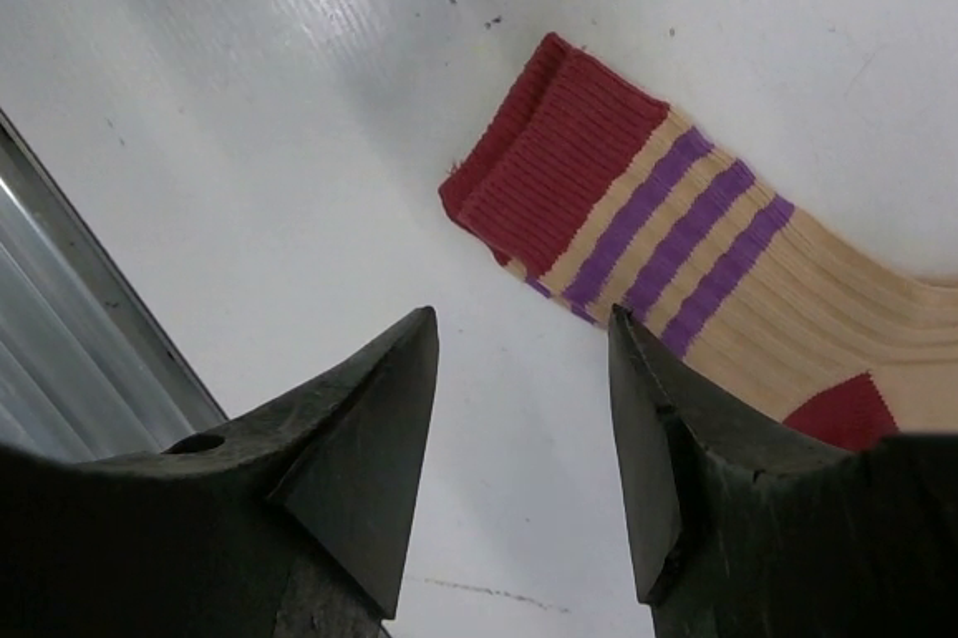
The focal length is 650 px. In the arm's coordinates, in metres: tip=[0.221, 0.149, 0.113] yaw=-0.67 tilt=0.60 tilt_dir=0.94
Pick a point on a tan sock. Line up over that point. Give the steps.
Tan sock: pixel (713, 246)
Going straight down, the gripper lands at: (538, 224)
Error right in the image ≈ 0.064 m
Error up in the image ≈ -0.008 m
Image right, in the arm's axes = (cos(yaw), sin(yaw)) = (cos(-0.67), sin(-0.67)) = (0.784, -0.621)
Image up, in the arm's axes = (-sin(yaw), cos(yaw)) = (0.621, 0.784)
Move = error right × image right + error up × image up = 0.064 × (0.784, -0.621) + (-0.008) × (0.621, 0.784) = (0.045, -0.046) m
New position = tip + move = (0.221, 0.149) + (0.045, -0.046) = (0.266, 0.103) m
Length of the move = √(0.045² + (-0.046)²) = 0.064 m
Lined up before the move (within 0.02 m)? 0.064 ≥ 0.02, so no
